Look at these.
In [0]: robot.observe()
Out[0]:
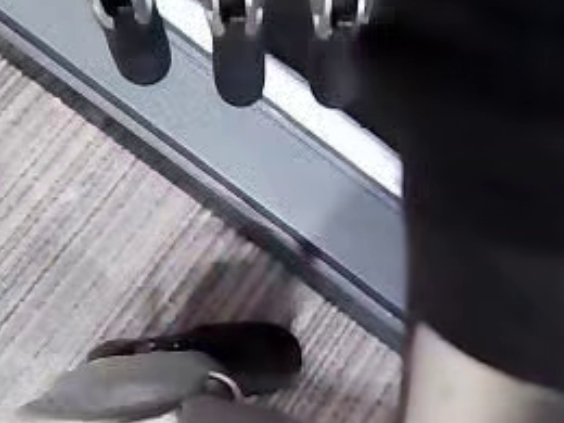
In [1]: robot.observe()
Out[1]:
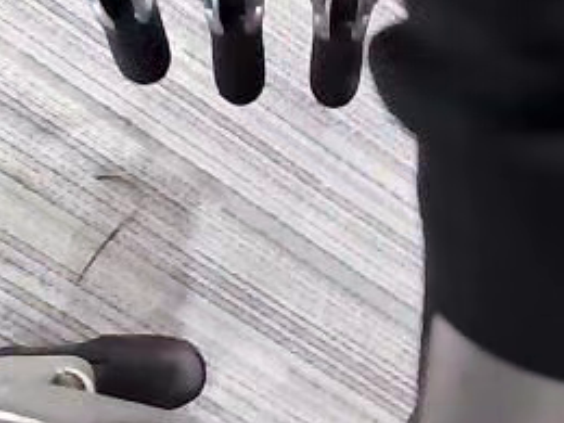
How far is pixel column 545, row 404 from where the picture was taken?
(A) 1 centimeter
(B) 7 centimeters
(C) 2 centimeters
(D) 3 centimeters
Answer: (B) 7 centimeters
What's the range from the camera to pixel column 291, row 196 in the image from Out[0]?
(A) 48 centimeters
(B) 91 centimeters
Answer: (A) 48 centimeters
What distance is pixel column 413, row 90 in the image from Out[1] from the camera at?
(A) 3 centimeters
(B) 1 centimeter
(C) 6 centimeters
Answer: (C) 6 centimeters
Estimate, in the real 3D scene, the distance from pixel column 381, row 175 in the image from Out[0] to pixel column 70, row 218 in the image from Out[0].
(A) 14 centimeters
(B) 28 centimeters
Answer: (B) 28 centimeters
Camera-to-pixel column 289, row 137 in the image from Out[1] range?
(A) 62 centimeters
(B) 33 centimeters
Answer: (A) 62 centimeters
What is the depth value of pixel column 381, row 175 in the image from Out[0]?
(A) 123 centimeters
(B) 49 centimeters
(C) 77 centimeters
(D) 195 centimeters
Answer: (B) 49 centimeters
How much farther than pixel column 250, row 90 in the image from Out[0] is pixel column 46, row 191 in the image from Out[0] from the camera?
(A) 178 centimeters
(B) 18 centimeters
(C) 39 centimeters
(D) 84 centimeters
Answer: (C) 39 centimeters
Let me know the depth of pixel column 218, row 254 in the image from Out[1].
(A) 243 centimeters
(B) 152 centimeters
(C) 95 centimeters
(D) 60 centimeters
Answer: (D) 60 centimeters
